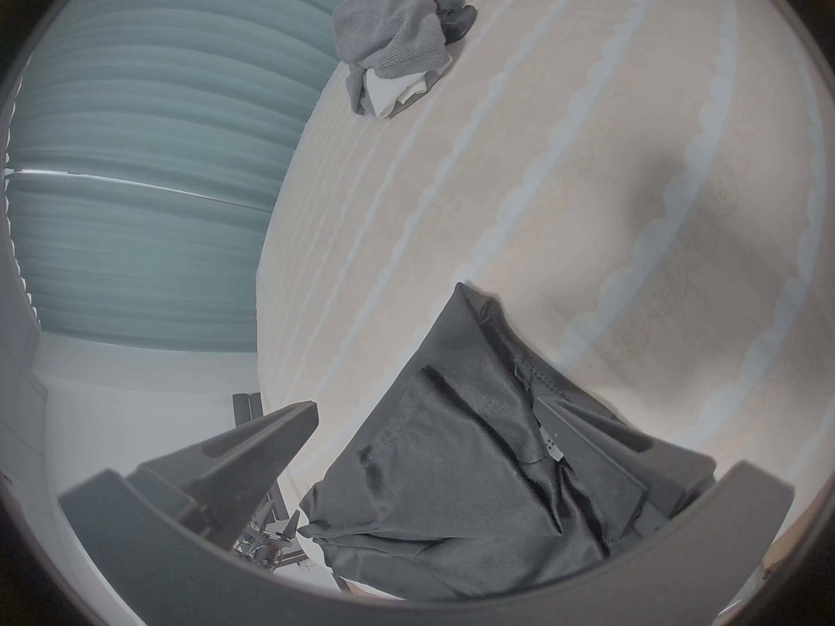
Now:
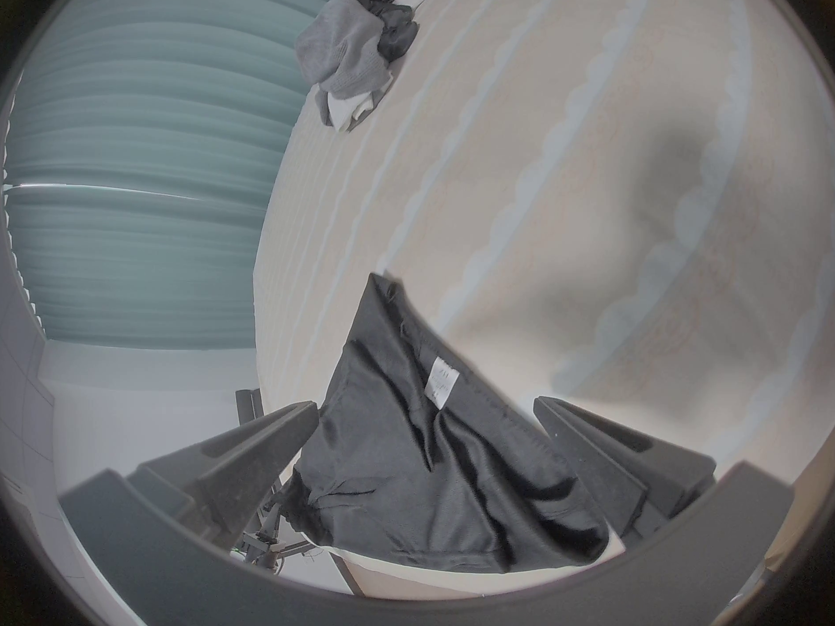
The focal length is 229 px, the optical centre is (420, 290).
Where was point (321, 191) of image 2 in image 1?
[350, 185]
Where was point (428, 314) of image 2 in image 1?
[544, 346]
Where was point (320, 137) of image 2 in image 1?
[346, 127]
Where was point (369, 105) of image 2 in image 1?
[421, 88]
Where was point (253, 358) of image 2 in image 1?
[253, 363]
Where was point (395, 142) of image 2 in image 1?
[470, 128]
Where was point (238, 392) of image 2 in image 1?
[235, 396]
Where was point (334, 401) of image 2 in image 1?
[382, 442]
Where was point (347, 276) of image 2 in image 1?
[398, 288]
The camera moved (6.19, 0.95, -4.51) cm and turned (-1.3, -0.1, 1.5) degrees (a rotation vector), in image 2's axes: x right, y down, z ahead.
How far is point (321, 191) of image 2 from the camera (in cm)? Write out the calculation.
In image 1: (350, 185)
Lens distortion: too large to triangulate
Depth ≈ 35.0 cm
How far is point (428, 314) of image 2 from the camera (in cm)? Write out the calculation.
In image 1: (544, 346)
Lens distortion: too large to triangulate
Depth ≈ 15.8 cm
